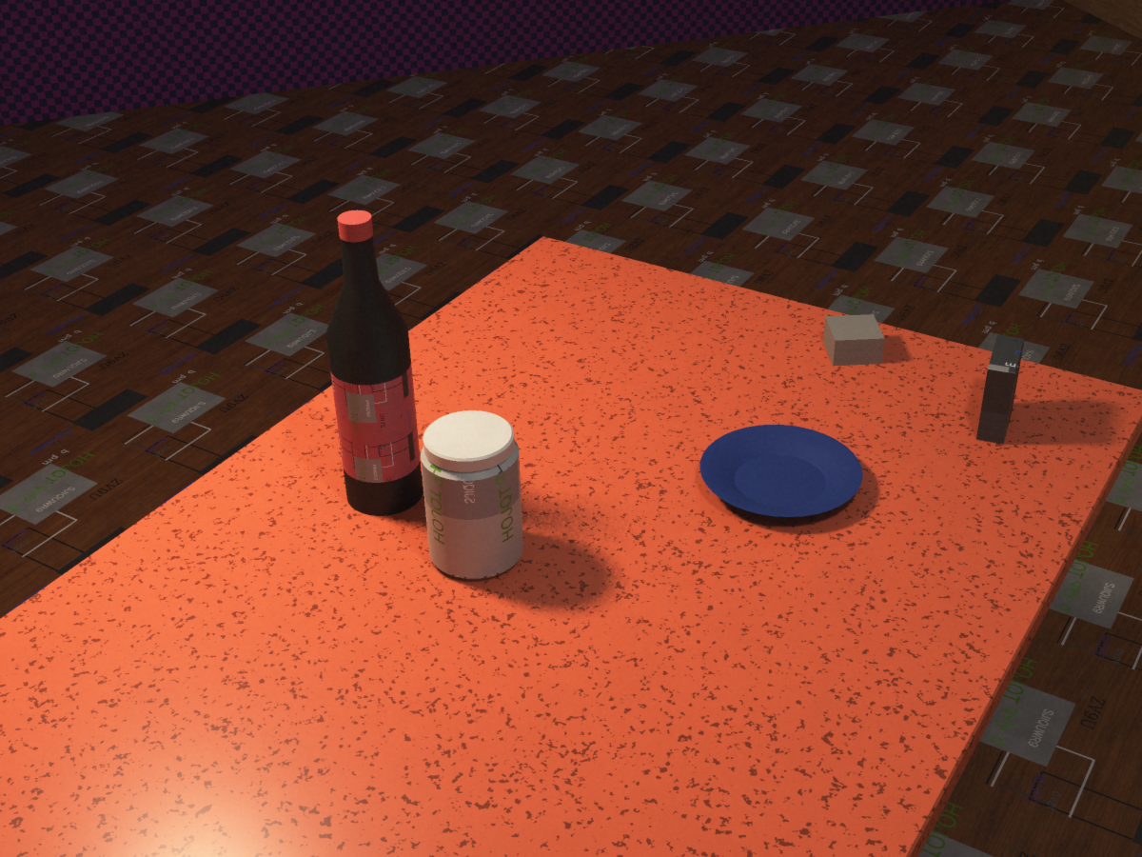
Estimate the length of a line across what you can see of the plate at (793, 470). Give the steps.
Real span ≈ 15.9 cm
Edges: (700, 470), (861, 470)
Apparent span = 861 − 700 = 161 px
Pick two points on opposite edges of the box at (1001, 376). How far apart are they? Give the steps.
Real span ≈ 10.9 cm
Edges: (990, 441), (1009, 336)
Apparent span = √((1009 − 990)² + (441 − 336)²) = 107 px
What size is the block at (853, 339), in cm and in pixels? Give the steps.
Real span ≈ 6.8 cm
Edges: (823, 341), (884, 338)
Apparent span = √((884 − 823)² + (341 − 338)²) = 61 px
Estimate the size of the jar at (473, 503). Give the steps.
Real span ≈ 15.3 cm
Edges: (465, 410), (480, 578)
Apparent span = √((480 − 465)² + (578 − 410)²) = 169 px
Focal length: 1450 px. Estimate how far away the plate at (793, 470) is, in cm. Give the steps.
Distance = focal length × real span ÷ apparent span = 1450 × 15.9 ÷ 161 = 143.2 cm
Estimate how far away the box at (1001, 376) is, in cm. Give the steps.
Distance = focal length × real span ÷ apparent span = 1450 × 10.9 ÷ 107 = 147.7 cm
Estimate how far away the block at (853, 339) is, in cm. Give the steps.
Distance = focal length × real span ÷ apparent span = 1450 × 6.8 ÷ 61 = 161.6 cm
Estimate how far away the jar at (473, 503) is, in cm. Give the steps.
Distance = focal length × real span ÷ apparent span = 1450 × 15.3 ÷ 169 = 131.3 cm
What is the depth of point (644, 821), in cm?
108.9
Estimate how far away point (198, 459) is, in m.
2.853
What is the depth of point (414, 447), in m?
1.402
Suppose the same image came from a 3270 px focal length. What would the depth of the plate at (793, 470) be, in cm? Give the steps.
Distance = focal length × real span ÷ apparent span = 3270 × 15.9 ÷ 161 = 322.9 cm
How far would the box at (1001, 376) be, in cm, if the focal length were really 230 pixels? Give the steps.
Distance = focal length × real span ÷ apparent span = 230 × 10.9 ÷ 107 = 23.4 cm
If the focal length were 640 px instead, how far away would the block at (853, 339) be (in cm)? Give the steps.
Distance = focal length × real span ÷ apparent span = 640 × 6.8 ÷ 61 = 71.3 cm
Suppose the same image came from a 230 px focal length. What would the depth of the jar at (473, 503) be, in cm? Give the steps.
Distance = focal length × real span ÷ apparent span = 230 × 15.3 ÷ 169 = 20.8 cm
